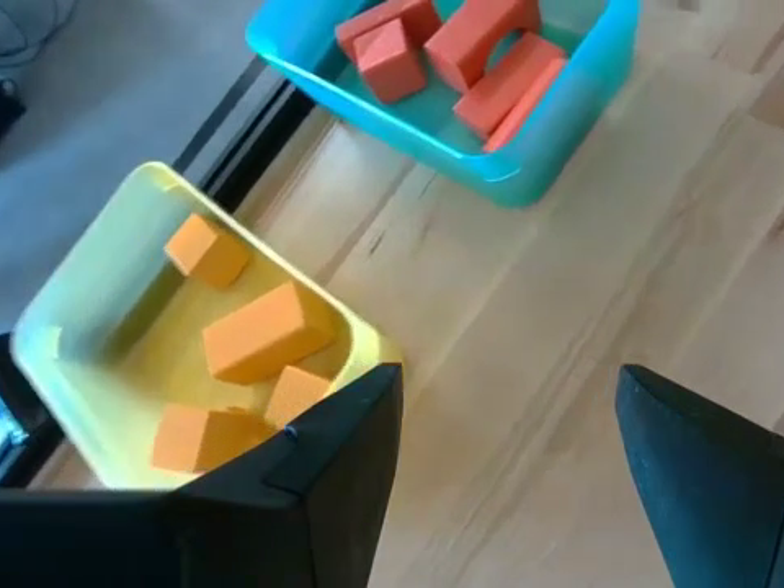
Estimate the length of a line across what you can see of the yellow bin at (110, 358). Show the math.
True size: about 14.5 cm
Edge pixels: (99, 477), (274, 254)
Size in pixels = sqrt((274 - 99)^2 + (477 - 254)^2) = 283 px
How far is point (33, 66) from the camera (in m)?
2.190
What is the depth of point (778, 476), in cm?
6.4
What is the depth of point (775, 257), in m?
0.229
